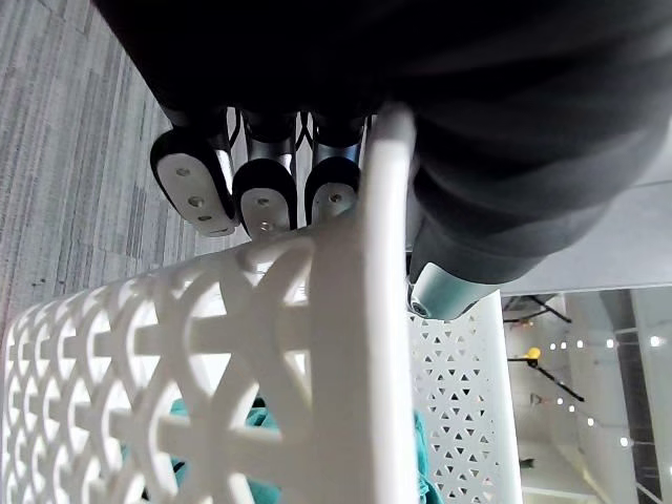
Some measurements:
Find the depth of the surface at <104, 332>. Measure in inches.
4.2 in

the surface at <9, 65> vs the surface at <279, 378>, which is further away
the surface at <9, 65>

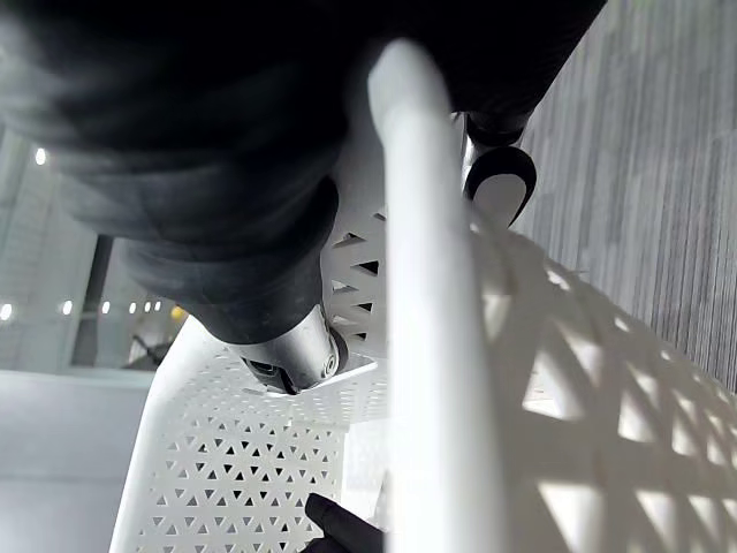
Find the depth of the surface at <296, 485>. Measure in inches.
10.3 in

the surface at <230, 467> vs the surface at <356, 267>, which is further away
the surface at <230, 467>

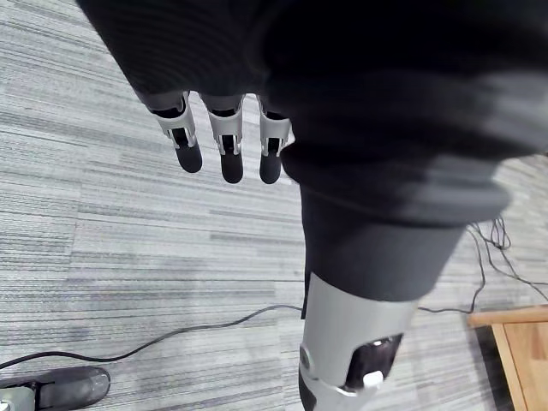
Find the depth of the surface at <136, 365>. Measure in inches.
21.0 in

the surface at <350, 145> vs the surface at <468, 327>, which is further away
the surface at <468, 327>

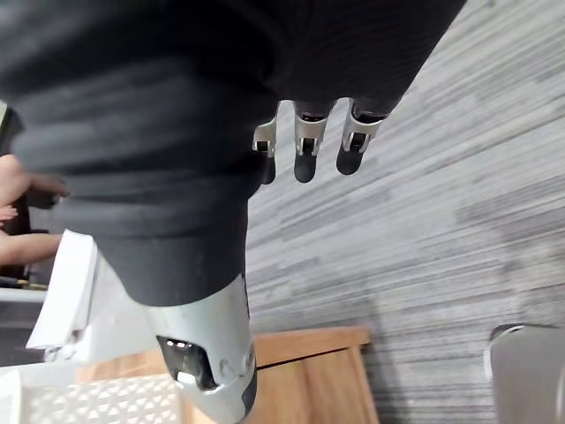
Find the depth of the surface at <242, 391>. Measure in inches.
3.2 in

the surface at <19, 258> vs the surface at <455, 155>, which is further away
the surface at <19, 258>

